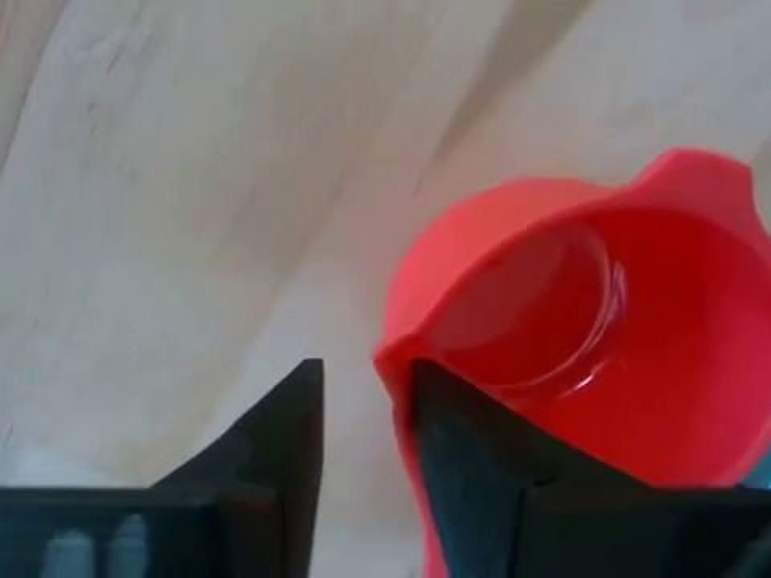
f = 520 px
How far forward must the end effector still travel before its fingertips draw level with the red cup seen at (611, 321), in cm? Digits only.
3.1
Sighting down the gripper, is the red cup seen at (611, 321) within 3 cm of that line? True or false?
False.
